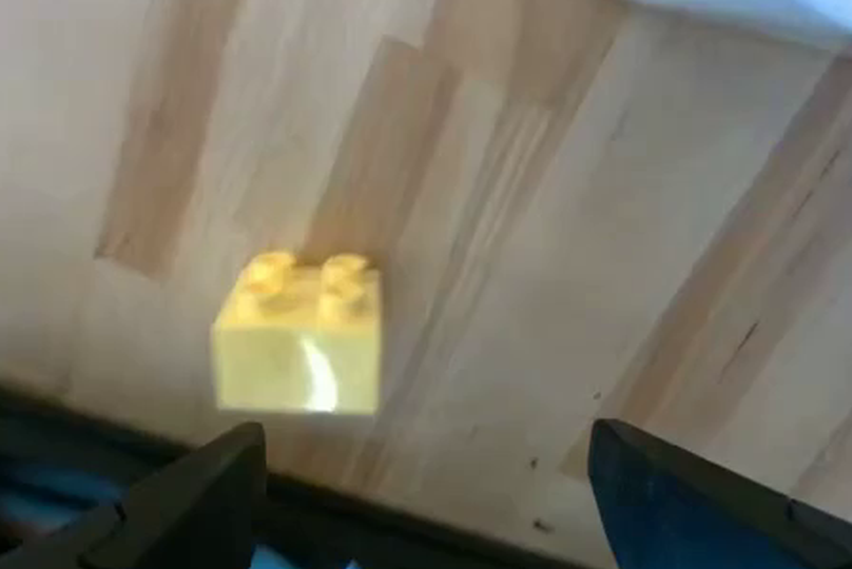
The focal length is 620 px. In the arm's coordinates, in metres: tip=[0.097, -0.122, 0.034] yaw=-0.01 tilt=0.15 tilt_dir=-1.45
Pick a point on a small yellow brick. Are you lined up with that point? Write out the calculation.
Small yellow brick: pixel (299, 333)
Where the gripper would land: (415, 320)
Gap right in the image ≈ -0.025 m
Gap up in the image ≈ 0.013 m, after correcting for the viewing angle (in raw pixels, the point is below the landing spot)
Image right, in the arm's axes = (cos(yaw), sin(yaw)) = (cos(-0.01), sin(-0.01)) = (1.000, -0.010)
Image up, in the arm's axes = (-sin(yaw), cos(yaw)) = (0.010, 1.000)
Move = gap right * image right + gap up * image up = -0.025 * (1.000, -0.010) + 0.013 * (0.010, 1.000) = (-0.025, 0.013) m
Target = tip + move = (0.097, -0.122) + (-0.025, 0.013) = (0.072, -0.109) m
Length of the move = sqrt((-0.025)^2 + 0.013^2) = 0.028 m
Lined up (within 0.02 m)? 0.028 >= 0.02, so no
